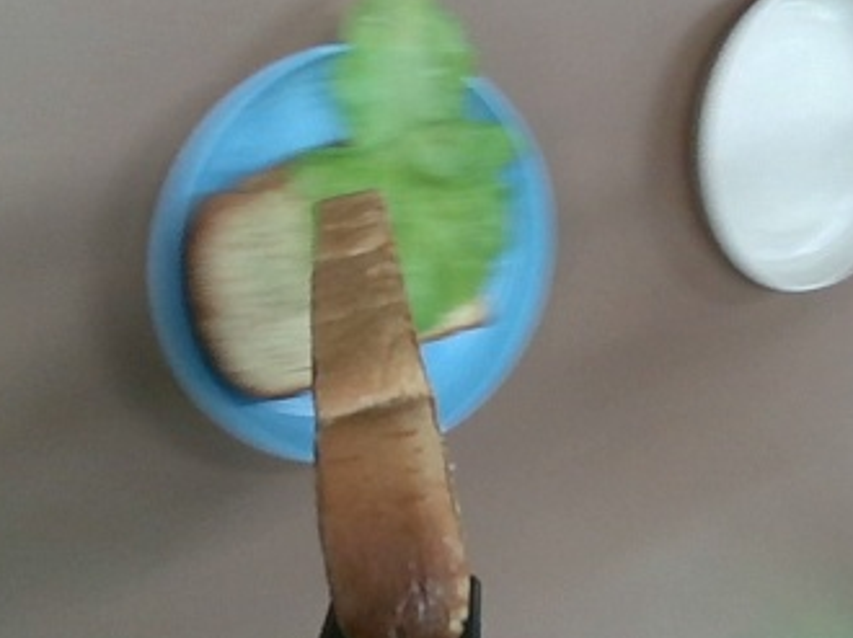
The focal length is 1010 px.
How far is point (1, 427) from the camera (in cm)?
41.8
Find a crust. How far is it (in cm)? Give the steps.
Pixel: (389, 499)
Edges: (316, 445), (436, 422)
Apparent size = √((436 - 316)² + (445 - 422)²) = 122 px
Real size ≈ 1.7 cm
Distance from the camera = focal length × real size / apparent size = 1010 × 1.7 / 122 = 14.1 cm
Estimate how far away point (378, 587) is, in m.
0.131
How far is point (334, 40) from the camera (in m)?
0.471
